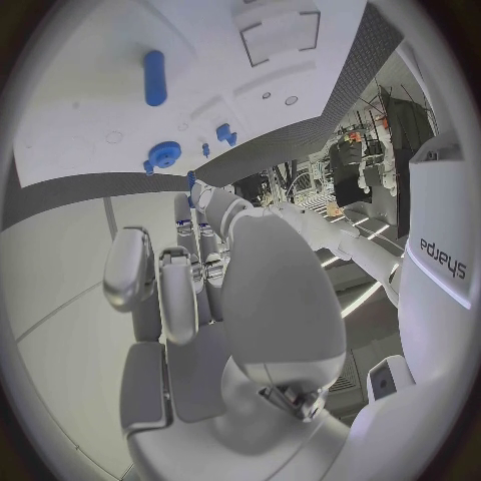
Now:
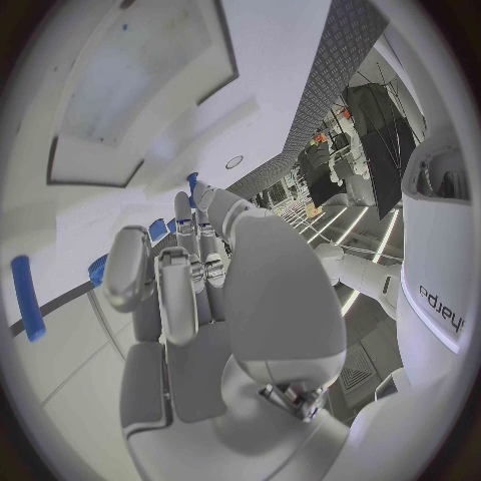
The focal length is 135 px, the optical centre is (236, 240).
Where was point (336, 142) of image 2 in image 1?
[370, 147]
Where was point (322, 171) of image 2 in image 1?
[351, 173]
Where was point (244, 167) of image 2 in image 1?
[294, 107]
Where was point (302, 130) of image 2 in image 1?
[340, 98]
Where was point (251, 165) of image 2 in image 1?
[298, 109]
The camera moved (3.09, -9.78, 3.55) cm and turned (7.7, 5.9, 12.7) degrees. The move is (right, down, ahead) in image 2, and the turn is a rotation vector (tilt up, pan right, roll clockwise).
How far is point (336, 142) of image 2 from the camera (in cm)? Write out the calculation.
Match in image 1: (370, 147)
Lens distortion: too large to triangulate
Depth ≈ 149.7 cm
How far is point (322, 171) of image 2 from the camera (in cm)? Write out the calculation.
Match in image 1: (351, 173)
Lens distortion: too large to triangulate
Depth ≈ 221.4 cm
